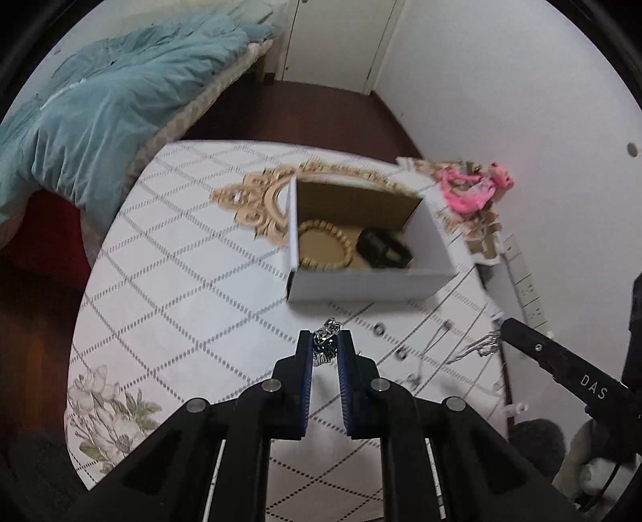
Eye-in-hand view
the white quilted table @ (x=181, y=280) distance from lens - 244 mm
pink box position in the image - no pink box visible
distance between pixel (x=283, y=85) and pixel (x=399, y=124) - 1088 mm
